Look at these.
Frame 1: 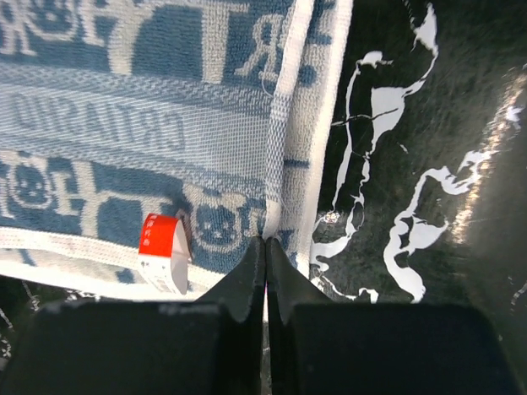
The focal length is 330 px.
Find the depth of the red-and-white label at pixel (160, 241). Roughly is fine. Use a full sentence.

Measured from the camera, the red-and-white label at pixel (160, 241) is 0.15 m away.

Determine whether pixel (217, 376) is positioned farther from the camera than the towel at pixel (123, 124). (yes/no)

No.

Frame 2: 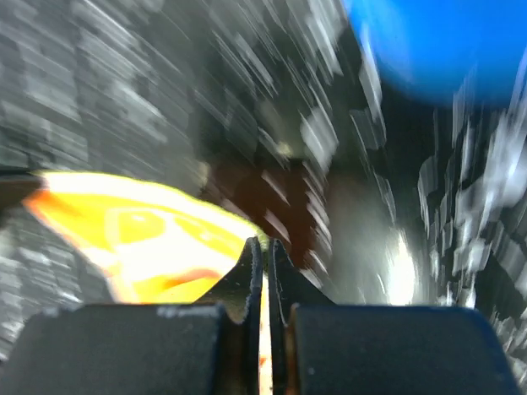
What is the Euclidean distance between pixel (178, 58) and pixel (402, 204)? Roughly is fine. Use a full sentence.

The segment joining pixel (178, 58) and pixel (402, 204) has a length of 0.25 m.

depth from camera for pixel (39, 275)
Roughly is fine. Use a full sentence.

Pixel (39, 275) has a depth from the camera of 0.49 m.

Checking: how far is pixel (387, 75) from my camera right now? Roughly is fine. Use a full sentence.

The estimated depth of pixel (387, 75) from the camera is 0.25 m.

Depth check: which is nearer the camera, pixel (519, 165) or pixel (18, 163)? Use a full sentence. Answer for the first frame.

Depth-wise, of pixel (519, 165) and pixel (18, 163), the nearer is pixel (519, 165).

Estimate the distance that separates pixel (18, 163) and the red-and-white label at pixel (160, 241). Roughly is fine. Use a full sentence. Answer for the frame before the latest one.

The straight-line distance between pixel (18, 163) and the red-and-white label at pixel (160, 241) is 0.09 m.

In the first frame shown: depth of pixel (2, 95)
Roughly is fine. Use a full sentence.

Pixel (2, 95) sits 0.16 m from the camera.

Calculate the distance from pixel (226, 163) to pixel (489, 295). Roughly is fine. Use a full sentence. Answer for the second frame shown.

The 3D distance between pixel (226, 163) and pixel (489, 295) comes to 0.24 m.

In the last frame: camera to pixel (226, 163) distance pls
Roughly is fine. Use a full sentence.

Pixel (226, 163) lies at roughly 0.32 m from the camera.

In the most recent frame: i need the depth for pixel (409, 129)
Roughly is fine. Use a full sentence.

The distance between the lens and pixel (409, 129) is 0.25 m.

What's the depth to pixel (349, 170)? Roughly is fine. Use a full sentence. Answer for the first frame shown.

The camera sees pixel (349, 170) at a depth of 0.15 m.

